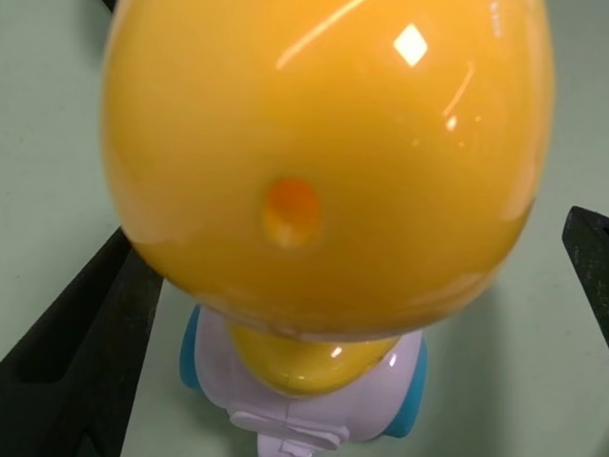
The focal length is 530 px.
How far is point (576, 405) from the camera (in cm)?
14.0
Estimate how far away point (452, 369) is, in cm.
14.3
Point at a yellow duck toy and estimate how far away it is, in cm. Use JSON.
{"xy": [329, 79], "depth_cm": 4.6}
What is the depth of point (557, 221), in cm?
15.9
